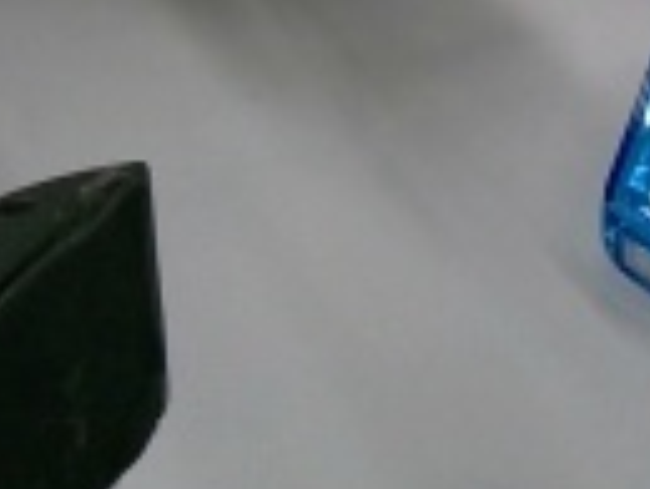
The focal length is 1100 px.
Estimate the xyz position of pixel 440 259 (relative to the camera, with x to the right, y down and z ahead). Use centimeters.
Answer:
(2.1, 0.3, 19.7)

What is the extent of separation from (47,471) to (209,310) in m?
0.127

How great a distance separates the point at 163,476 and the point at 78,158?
0.247 ft

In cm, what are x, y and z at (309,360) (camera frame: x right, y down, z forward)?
(-0.2, 1.9, 19.2)

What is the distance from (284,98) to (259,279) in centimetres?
4.5

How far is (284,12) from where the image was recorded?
0.248 meters

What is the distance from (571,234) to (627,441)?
0.133 feet

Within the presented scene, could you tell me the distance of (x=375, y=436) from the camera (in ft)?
0.593

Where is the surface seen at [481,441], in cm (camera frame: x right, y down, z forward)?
(2.5, 3.1, 17.5)

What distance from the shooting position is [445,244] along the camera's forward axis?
0.199 meters

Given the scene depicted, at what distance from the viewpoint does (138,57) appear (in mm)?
249

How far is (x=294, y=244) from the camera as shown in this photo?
0.682 feet

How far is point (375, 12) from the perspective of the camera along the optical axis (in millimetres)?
241

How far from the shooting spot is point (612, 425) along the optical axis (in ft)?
0.557

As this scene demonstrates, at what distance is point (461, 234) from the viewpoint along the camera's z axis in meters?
0.199

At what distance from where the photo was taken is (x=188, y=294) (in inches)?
8.16
